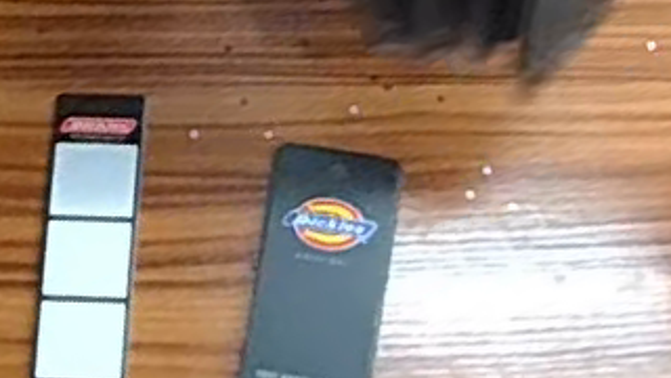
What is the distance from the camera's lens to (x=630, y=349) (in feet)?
1.56

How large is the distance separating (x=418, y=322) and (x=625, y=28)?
0.15 meters

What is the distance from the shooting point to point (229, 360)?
472 mm

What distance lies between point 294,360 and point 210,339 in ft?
0.12

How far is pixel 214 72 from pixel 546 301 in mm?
169

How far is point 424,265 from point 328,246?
0.04 metres

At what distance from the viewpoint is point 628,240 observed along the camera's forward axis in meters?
0.49

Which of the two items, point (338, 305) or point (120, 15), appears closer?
point (338, 305)

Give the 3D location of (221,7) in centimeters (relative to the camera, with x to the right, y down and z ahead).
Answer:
(-5.0, -7.9, 51.4)

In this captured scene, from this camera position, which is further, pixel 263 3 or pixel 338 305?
pixel 263 3

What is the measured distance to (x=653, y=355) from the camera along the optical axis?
0.47 m

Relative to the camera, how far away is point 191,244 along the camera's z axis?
0.49 meters

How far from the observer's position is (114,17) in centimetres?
51.4

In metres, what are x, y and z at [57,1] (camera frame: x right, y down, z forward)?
(-0.122, -0.083, 0.517)

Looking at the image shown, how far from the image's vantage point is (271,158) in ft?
1.61

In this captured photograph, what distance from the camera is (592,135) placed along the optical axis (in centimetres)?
49.4

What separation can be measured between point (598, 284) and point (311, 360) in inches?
4.82

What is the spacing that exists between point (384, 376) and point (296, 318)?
0.144 feet

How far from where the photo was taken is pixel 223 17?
1.680 feet

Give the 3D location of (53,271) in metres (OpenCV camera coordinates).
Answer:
(-0.115, 0.034, 0.478)
